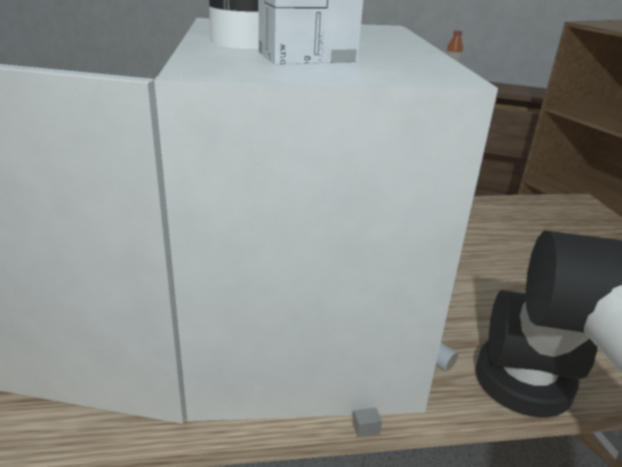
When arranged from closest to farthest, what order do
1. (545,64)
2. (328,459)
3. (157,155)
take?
(157,155)
(328,459)
(545,64)

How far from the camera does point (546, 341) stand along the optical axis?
65.1 cm

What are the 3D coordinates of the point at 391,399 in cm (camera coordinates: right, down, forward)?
(10.7, 22.1, 70.2)

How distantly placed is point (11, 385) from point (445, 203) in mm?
611

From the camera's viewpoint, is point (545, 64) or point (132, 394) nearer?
point (132, 394)

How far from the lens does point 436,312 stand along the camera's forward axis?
63.4 cm

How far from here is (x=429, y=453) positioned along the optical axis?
4.932 ft

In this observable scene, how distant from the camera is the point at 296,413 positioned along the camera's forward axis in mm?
699

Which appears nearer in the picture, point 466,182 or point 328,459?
point 466,182

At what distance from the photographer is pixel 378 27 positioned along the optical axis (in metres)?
0.809

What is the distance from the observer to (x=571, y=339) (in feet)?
2.023

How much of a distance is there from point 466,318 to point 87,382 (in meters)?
0.601

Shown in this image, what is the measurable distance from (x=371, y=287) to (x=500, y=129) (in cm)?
125.7

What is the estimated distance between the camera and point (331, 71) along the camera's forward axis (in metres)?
0.536

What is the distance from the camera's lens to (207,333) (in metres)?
0.618

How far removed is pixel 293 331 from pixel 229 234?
152 mm

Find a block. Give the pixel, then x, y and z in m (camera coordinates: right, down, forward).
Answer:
[366,422], at (0.071, 0.241, 0.671)

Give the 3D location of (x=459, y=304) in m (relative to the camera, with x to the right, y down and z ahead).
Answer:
(0.265, 0.126, 0.940)
